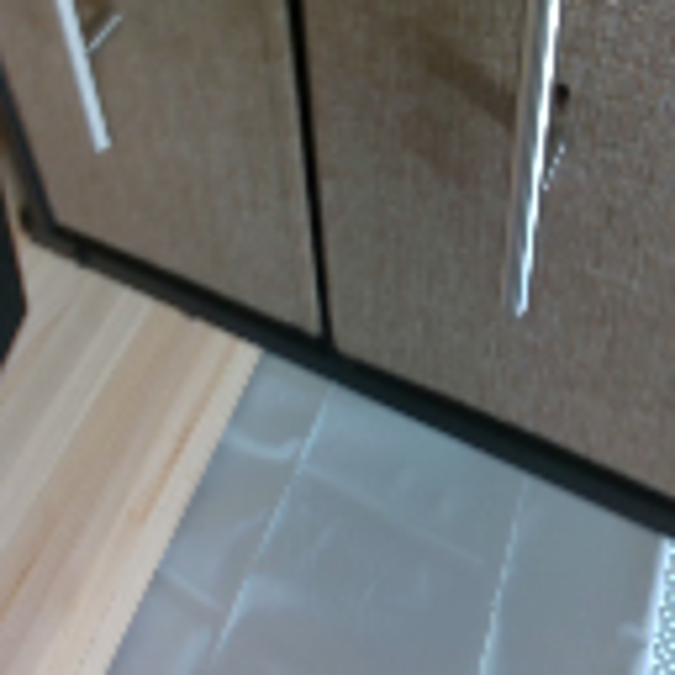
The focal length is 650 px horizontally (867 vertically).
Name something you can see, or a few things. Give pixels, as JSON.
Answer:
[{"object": "silver bar", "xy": [535, 166]}]

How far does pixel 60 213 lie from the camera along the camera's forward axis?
44.9cm

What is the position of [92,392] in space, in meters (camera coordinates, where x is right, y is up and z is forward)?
(-0.214, -0.037, 0.570)

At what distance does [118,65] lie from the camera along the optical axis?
353 millimetres

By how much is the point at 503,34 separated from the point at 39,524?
18.36 inches

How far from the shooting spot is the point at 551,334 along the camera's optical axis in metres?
0.309

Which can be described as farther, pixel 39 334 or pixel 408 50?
pixel 39 334

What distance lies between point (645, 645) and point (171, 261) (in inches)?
22.70

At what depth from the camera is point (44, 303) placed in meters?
0.508

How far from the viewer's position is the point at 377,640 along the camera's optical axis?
0.680m

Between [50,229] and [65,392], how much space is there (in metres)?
0.126

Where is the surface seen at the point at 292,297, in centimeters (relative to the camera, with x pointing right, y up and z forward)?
(-2.7, 1.7, 38.3)

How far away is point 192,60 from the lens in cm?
32.9

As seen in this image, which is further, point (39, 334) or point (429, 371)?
point (39, 334)

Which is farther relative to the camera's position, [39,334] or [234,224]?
[39,334]

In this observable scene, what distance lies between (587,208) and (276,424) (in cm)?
58.8

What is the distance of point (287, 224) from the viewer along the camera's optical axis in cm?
35.6

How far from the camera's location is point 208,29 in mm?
315
